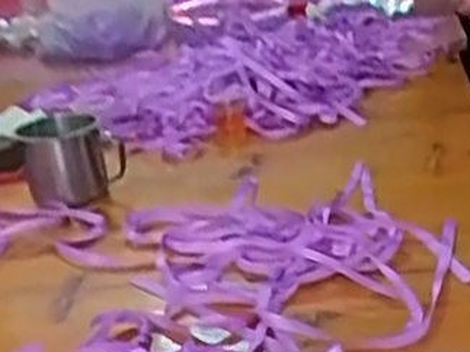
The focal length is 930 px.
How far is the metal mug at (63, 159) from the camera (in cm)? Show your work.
Edge pixels: (24, 159), (126, 159)
Real size ≈ 10.6 cm
Size in pixels = 126 − 24 = 102 px
Depth = focal length × real size ÷ size in pixels = 930 × 10.6 ÷ 102 = 96.6 cm
